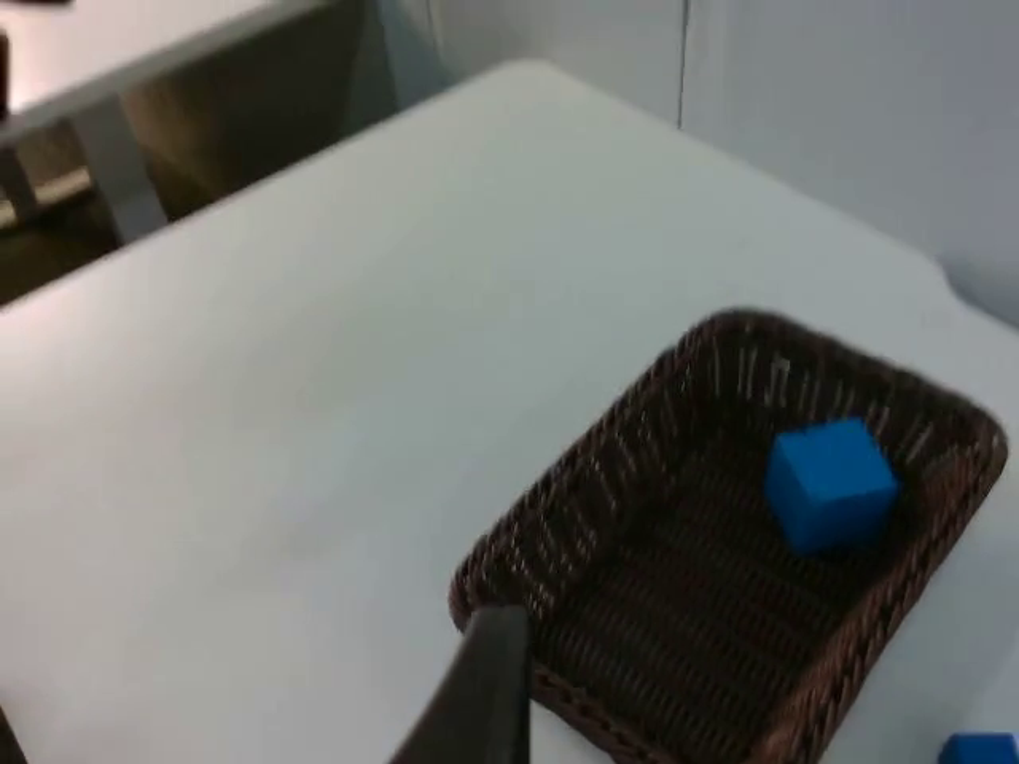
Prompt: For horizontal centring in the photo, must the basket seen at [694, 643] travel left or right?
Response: Left.

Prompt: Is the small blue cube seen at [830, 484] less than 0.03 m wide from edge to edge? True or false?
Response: False.

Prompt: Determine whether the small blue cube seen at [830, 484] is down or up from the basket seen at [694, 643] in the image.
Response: Up.

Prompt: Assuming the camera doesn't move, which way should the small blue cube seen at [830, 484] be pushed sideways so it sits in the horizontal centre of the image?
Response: Left.

